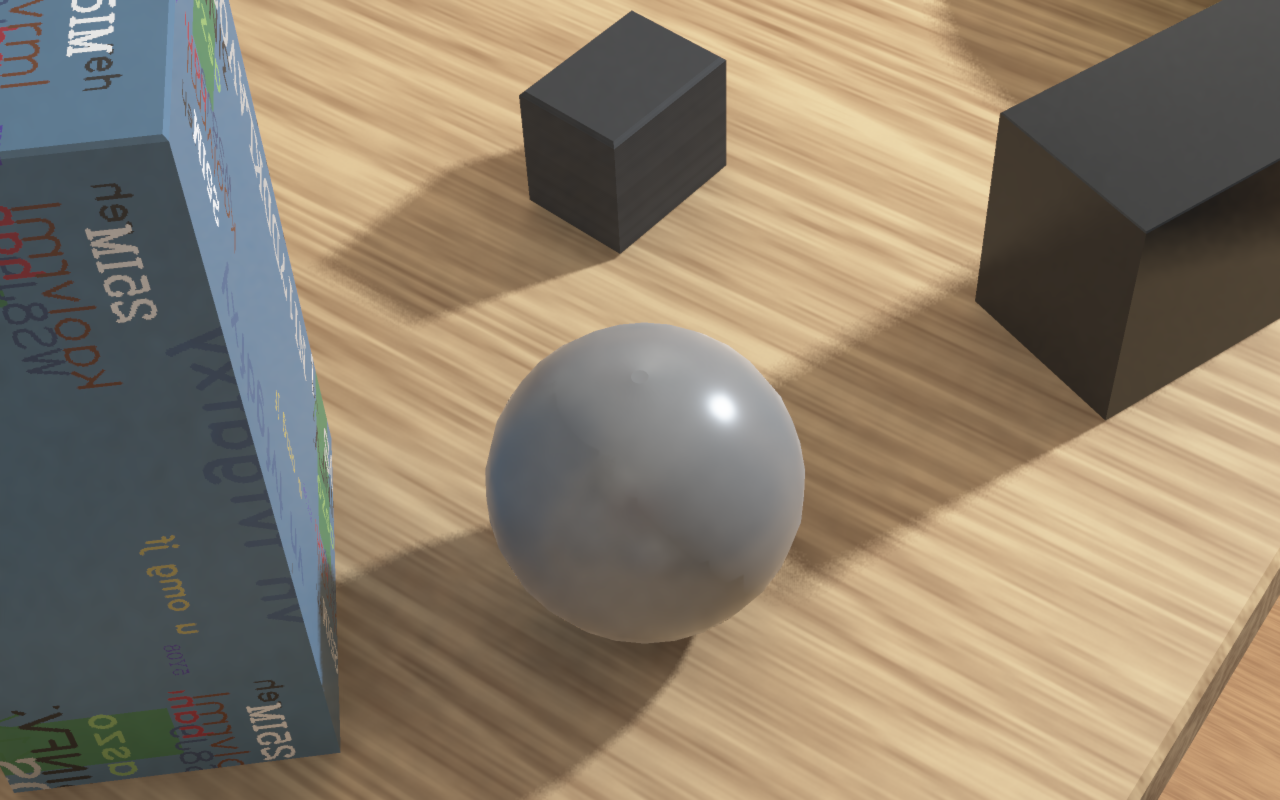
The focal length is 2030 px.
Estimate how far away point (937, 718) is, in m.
0.423
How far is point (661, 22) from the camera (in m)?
0.575
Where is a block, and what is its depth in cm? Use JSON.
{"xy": [625, 130], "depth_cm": 48.9}
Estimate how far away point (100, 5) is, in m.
0.313
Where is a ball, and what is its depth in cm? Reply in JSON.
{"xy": [645, 482], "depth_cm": 39.1}
